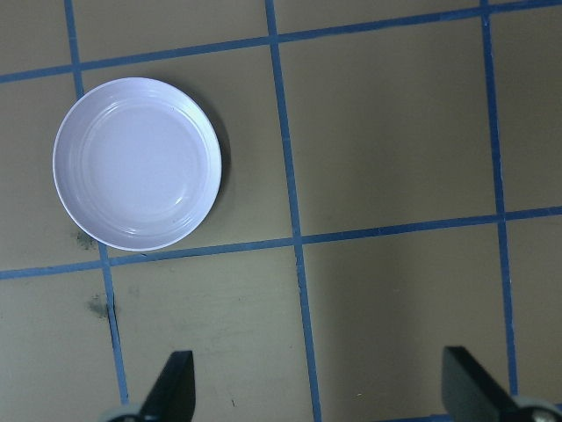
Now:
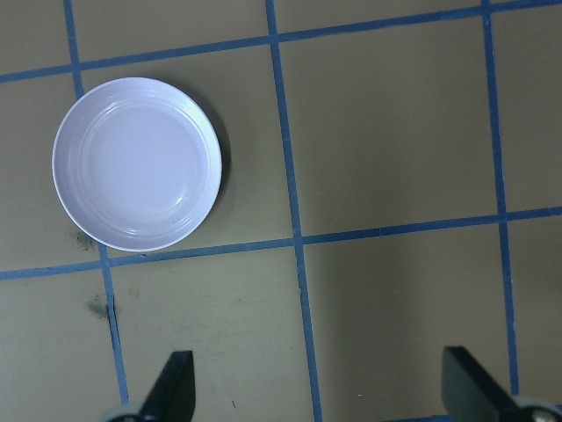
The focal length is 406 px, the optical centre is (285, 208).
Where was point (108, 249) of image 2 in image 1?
[108, 248]
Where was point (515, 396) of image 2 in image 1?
[514, 396]
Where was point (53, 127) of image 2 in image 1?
[53, 126]
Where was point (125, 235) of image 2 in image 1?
[125, 234]
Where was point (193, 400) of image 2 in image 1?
on the gripper
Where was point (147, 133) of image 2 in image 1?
[148, 133]
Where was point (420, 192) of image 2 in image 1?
[419, 192]
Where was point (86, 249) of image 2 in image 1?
[86, 248]
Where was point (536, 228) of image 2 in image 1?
[535, 227]
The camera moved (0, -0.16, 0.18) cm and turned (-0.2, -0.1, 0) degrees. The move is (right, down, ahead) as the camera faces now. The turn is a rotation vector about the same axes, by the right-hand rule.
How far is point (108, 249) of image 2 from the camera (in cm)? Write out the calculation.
Match in image 1: (108, 248)
Lens distortion: small
With the camera's turn undone = (108, 248) rotated by (0.2, 0.1, 0) degrees = (109, 247)
Shift in y = 247 − 249 = -2 px, too small to triangulate
Depth by eye ≈ 49.8 cm
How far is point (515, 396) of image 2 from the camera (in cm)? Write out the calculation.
Match in image 1: (514, 396)
Lens distortion: small
With the camera's turn undone = (514, 396) rotated by (0.2, 0.1, 0) degrees = (515, 394)
Shift in y = 394 − 396 = -2 px, too small to triangulate
Depth by eye ≈ 48.5 cm
